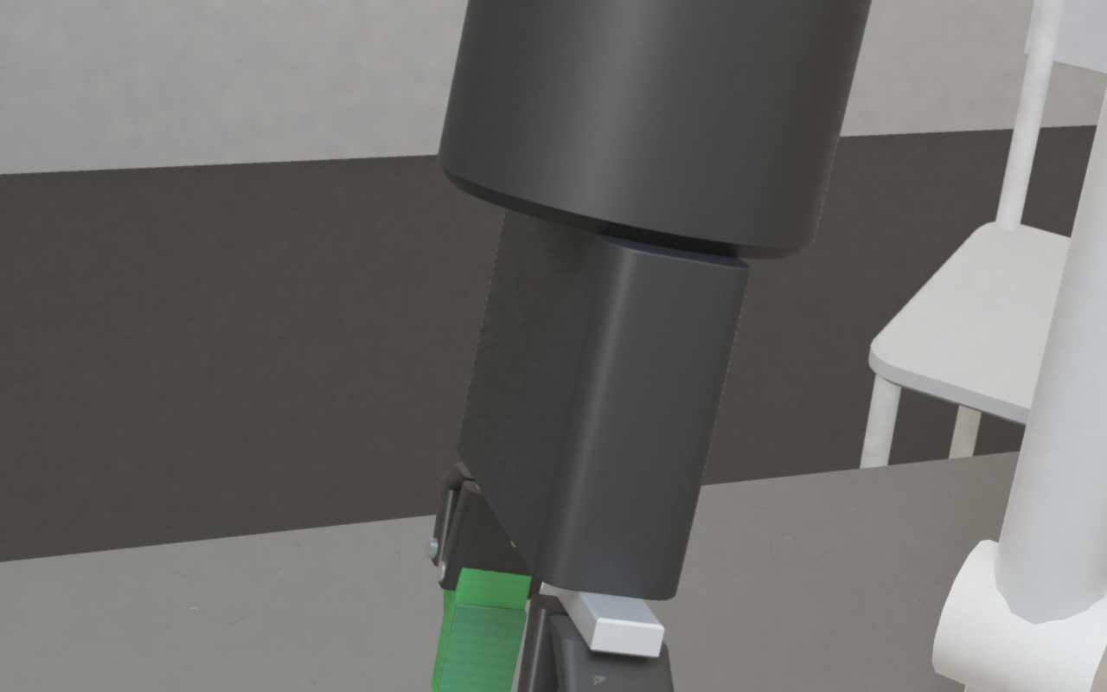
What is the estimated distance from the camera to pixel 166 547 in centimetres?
101.3

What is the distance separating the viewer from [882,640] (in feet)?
3.239

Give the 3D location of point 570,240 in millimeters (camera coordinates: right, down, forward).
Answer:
(3, -19, 356)

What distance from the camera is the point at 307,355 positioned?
287.6 cm

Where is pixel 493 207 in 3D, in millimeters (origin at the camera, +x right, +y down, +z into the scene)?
(-103, -238, 3372)

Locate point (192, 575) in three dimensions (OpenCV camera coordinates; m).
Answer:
(-0.182, 0.116, 0.994)

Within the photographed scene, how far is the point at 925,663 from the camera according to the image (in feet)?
3.194

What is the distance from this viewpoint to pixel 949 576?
104.1 centimetres

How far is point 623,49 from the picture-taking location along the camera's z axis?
0.333 m

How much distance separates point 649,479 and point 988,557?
49.5cm

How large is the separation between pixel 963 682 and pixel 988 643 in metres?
0.031

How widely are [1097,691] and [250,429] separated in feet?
6.564

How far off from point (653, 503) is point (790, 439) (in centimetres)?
244.5

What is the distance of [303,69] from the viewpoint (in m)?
3.404

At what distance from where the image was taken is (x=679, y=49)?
332mm

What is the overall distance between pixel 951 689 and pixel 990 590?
17.7 centimetres

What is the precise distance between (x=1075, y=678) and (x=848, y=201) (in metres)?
2.773

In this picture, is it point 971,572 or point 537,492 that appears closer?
point 537,492

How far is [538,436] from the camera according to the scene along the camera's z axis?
1.170 ft

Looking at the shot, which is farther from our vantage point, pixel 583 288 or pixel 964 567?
pixel 964 567
